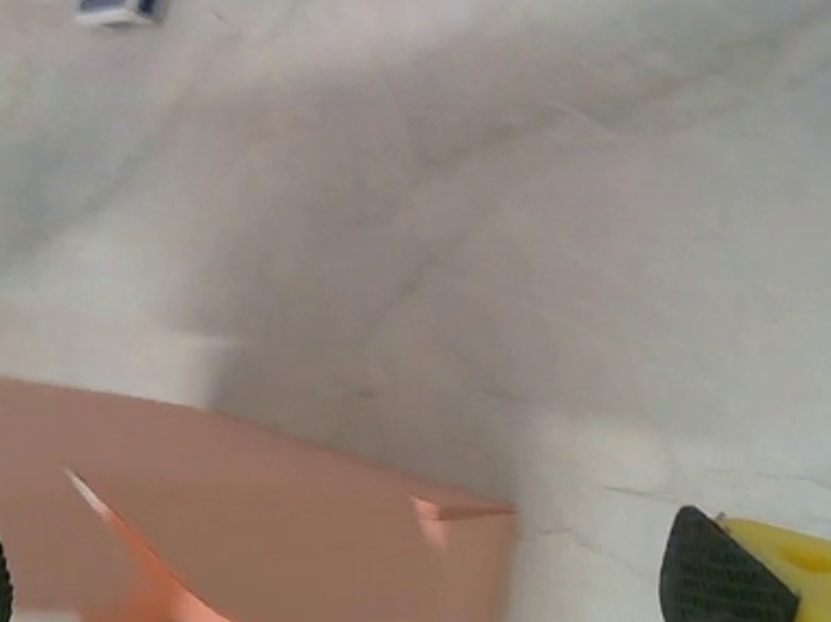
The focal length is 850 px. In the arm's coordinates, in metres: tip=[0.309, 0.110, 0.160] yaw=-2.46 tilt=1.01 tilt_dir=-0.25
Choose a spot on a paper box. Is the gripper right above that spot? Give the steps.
Paper box: at (225, 525)
Going straight down, the gripper lands at: (775, 527)
Gap right in the image ≈ -0.068 m
Gap up in the image ≈ 0.002 m
Image right, in the arm's axes = (cos(yaw), sin(yaw)) = (cos(-2.46), sin(-2.46)) = (-0.777, -0.630)
Image up, in the arm's axes = (-sin(yaw), cos(yaw)) = (0.630, -0.777)
Move = gap right × image right + gap up × image up = -0.068 × (-0.777, -0.630) + 0.002 × (0.630, -0.777) = (0.054, 0.041) m
New position = tip + move = (0.309, 0.110) + (0.054, 0.041) = (0.363, 0.151) m
Length of the move = √(0.054² + 0.041²) = 0.068 m
Lined up (within 0.02 m)? 0.068 ≥ 0.02, so no
